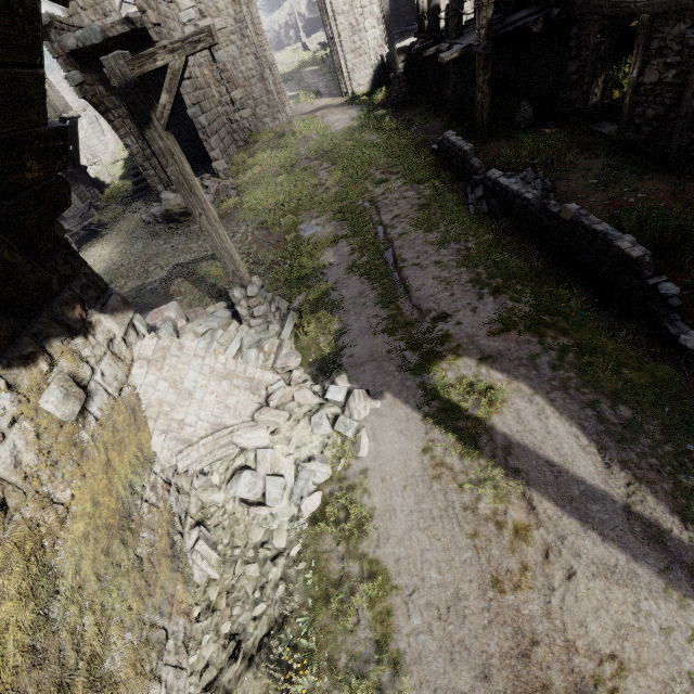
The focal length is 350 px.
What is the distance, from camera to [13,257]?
9.93 feet

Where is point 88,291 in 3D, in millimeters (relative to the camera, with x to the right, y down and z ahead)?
(-3368, -727, 4520)

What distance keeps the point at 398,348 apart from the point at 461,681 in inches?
162

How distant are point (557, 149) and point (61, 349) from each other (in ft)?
37.3

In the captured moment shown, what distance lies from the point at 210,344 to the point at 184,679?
4.82 m

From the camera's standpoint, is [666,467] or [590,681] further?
[666,467]

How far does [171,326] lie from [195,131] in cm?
1696

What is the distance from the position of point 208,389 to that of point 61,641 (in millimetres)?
3072

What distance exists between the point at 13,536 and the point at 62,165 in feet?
12.4

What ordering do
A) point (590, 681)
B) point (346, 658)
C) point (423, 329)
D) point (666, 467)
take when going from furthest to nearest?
point (423, 329)
point (666, 467)
point (346, 658)
point (590, 681)

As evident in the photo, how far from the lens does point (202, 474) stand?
5324 mm

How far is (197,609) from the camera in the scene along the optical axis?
13.8ft

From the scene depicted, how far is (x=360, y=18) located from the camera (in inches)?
684

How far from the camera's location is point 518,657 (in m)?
3.04

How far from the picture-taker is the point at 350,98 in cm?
1866

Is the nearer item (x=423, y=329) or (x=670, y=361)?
(x=670, y=361)

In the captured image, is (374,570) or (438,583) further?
(374,570)

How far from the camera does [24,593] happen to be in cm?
260

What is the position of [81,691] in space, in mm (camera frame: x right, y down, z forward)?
(-2080, 2701, 2723)

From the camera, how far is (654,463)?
3.69m

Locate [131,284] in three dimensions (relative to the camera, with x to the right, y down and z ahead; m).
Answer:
(-7.20, -2.09, 11.61)

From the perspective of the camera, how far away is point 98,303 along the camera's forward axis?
15.1 feet

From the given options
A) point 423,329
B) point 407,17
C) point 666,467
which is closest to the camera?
point 666,467
